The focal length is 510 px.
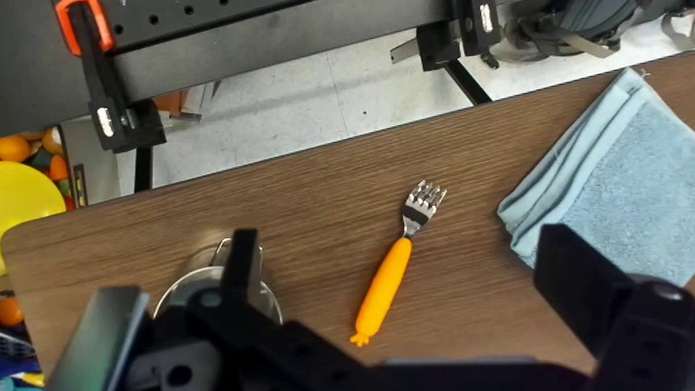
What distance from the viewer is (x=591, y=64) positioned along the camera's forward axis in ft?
3.944

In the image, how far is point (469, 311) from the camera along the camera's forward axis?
473mm

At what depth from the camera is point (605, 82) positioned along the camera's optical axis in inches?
17.44

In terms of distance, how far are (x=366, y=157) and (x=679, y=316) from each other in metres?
0.341

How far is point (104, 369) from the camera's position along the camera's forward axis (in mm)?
85

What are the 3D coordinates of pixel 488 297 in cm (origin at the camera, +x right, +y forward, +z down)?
(12.6, 47.3, 9.2)

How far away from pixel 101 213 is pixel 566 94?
40.4 centimetres

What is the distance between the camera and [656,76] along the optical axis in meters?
0.442

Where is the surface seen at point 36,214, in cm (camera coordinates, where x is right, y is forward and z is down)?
(-56.0, 88.9, 3.5)

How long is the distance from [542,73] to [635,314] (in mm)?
1189

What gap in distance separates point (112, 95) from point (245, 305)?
297mm

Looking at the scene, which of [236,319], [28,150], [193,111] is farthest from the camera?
[193,111]

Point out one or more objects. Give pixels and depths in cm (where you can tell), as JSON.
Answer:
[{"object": "pot", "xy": [181, 292]}, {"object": "fork", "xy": [385, 284], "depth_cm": 44.4}, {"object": "towel", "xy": [648, 178], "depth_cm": 43.3}]

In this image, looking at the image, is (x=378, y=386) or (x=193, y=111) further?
(x=193, y=111)

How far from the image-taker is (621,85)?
424 mm

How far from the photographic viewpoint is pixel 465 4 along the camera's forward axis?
35.8cm

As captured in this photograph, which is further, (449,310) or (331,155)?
(449,310)

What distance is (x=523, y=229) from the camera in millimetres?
439
